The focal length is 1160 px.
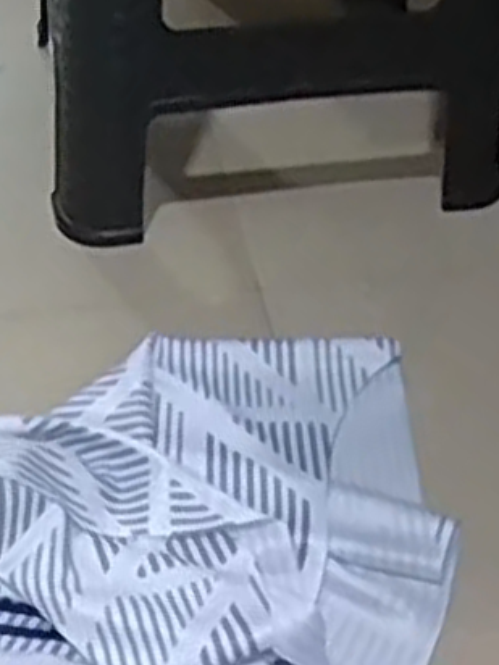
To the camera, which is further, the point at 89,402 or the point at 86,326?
the point at 86,326

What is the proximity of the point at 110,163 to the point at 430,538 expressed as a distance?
353 millimetres

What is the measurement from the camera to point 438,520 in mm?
704

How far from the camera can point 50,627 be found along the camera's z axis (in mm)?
647

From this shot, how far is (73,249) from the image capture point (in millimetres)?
870

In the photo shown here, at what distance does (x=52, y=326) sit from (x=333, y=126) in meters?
0.293

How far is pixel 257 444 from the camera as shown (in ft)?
2.449

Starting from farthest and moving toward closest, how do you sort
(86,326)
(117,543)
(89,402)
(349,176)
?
(349,176) > (86,326) > (89,402) > (117,543)

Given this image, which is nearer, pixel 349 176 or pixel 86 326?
pixel 86 326

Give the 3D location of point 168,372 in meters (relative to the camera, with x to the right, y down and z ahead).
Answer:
(-0.055, 0.026, 0.783)

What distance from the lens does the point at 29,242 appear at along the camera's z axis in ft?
2.812

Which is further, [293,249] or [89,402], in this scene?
[293,249]

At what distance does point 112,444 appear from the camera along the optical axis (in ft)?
2.368

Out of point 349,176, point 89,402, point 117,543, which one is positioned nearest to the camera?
point 117,543

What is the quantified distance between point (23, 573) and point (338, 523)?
18.5 cm

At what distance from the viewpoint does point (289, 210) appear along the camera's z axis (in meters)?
0.935

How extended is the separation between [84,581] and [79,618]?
0.022m

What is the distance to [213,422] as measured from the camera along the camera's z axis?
760mm

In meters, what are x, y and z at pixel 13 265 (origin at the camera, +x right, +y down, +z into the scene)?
(-0.173, -0.049, 0.846)

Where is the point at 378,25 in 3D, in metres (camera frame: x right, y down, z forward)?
(0.098, -0.234, 0.872)

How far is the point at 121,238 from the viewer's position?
0.877 metres

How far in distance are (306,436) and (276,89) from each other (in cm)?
24.8

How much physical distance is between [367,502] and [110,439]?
162 millimetres
